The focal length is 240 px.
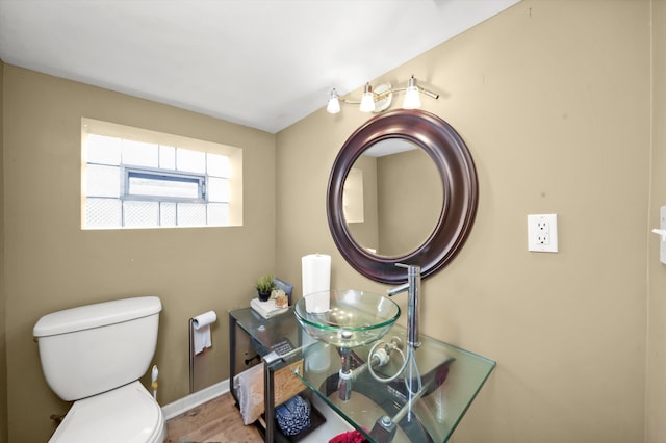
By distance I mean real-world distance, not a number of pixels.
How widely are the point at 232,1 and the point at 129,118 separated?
43.1 inches

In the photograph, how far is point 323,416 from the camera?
161 cm

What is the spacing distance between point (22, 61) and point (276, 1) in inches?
53.7

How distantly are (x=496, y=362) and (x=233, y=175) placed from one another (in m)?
2.05

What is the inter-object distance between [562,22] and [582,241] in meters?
0.72

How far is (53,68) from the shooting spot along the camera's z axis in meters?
1.23

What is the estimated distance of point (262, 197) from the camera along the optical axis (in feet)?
6.70

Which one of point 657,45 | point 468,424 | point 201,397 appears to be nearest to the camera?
point 657,45

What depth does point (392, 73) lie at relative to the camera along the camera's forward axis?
1.23 meters

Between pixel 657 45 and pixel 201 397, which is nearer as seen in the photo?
pixel 657 45

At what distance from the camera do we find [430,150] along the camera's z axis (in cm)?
108

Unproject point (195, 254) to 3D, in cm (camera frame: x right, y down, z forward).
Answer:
(-100, 24, 173)

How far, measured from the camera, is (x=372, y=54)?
3.71ft

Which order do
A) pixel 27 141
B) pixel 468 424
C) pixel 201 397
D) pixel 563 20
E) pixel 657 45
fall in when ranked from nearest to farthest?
pixel 657 45, pixel 563 20, pixel 468 424, pixel 27 141, pixel 201 397

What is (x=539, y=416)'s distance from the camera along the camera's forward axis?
833 millimetres

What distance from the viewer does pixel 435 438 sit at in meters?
0.67

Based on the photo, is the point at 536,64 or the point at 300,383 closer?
the point at 536,64

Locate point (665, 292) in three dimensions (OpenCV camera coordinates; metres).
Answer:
(0.83, 0.18, 0.59)

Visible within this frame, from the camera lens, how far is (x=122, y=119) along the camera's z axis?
57.3 inches

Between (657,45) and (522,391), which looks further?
(522,391)

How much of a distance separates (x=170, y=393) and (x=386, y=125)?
2.23 m

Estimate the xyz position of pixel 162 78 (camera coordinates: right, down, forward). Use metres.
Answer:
(-0.95, -0.80, 1.32)

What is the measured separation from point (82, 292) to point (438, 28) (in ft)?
7.41
